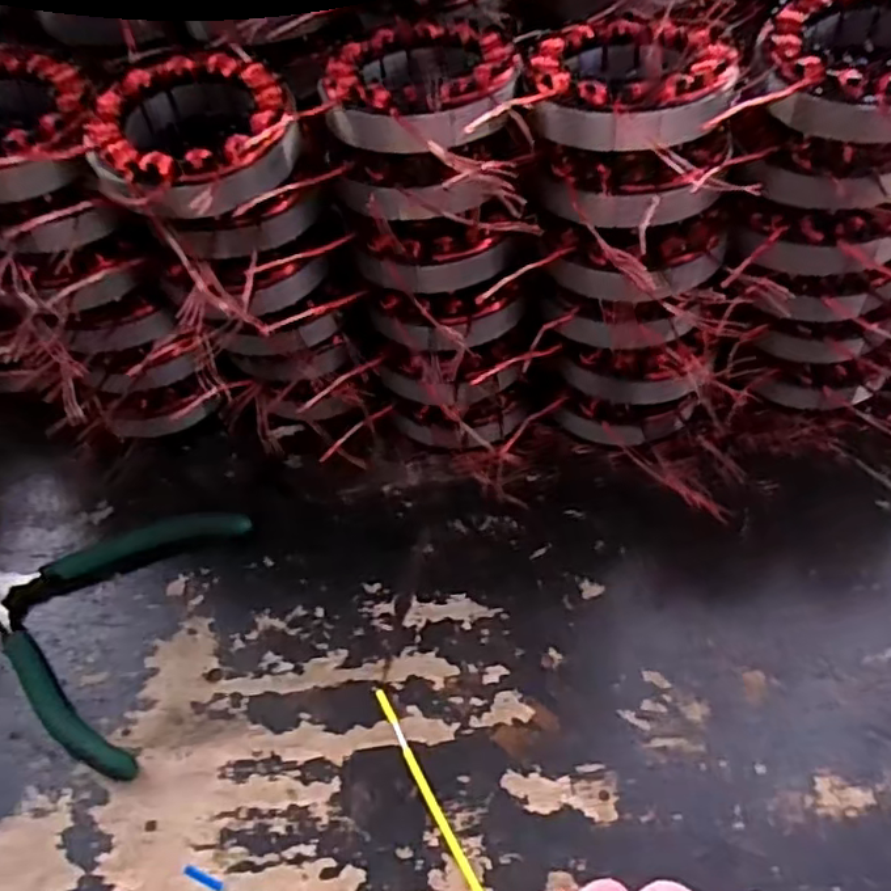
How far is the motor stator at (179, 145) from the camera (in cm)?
32.6
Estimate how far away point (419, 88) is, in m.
0.32
